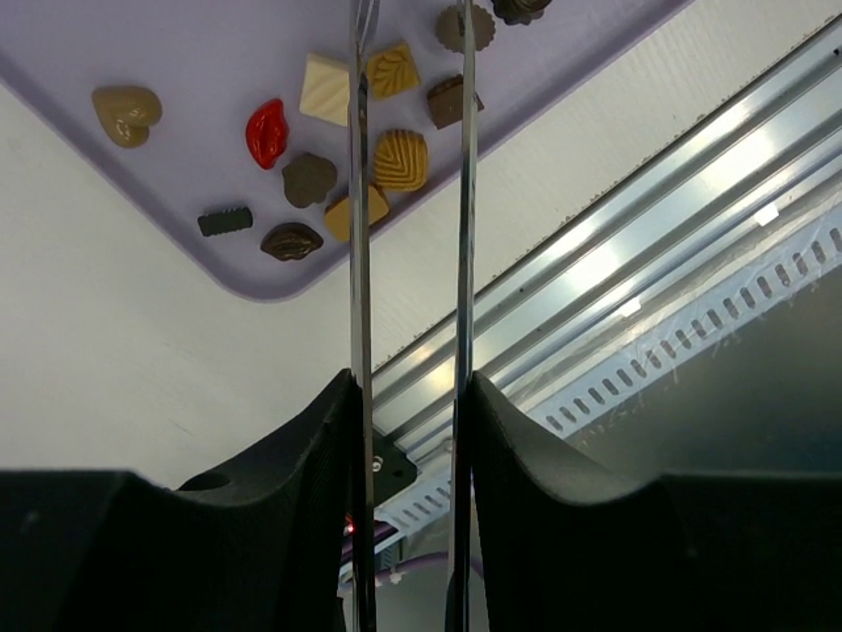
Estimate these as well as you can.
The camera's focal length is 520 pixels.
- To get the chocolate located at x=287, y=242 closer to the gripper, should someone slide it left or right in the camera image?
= right
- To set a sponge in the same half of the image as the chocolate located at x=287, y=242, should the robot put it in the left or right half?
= left
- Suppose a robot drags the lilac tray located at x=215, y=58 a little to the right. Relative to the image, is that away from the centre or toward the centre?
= toward the centre
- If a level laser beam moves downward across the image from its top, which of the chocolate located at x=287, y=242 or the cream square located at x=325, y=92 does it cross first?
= the cream square
